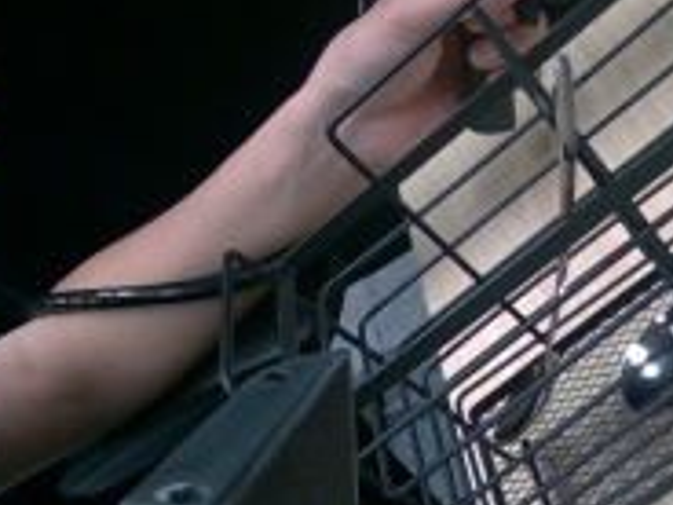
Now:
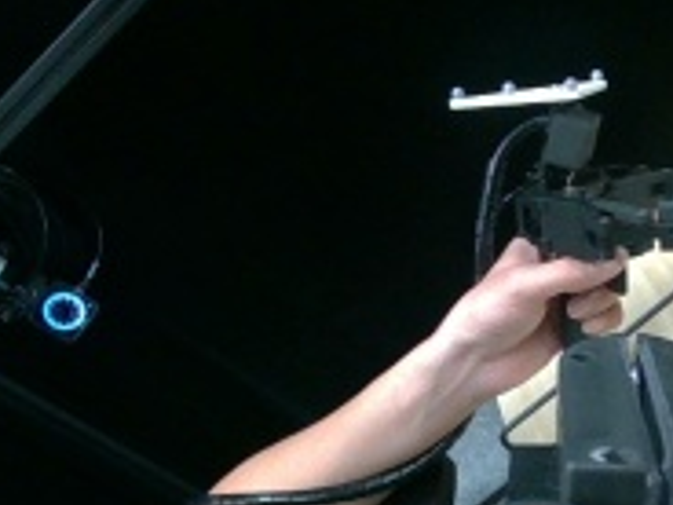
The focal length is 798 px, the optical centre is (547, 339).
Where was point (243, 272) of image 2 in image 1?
[148, 102]
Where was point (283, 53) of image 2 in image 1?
out of view
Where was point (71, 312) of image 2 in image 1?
out of view
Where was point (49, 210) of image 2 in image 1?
out of view
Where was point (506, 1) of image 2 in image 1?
out of view
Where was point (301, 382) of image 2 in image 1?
hidden
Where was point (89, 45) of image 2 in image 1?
out of view
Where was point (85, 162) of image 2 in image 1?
out of view
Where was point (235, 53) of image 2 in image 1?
out of view
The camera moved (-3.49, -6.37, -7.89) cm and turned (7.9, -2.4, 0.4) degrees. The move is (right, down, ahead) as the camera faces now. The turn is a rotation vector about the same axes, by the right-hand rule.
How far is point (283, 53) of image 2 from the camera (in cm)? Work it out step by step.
Same point in image 1: out of view, so can't triangulate
Depth by eye ≈ 102.7 cm
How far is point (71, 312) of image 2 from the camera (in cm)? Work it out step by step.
Same point in image 1: out of view, so can't triangulate
Depth by eye ≈ 112.2 cm
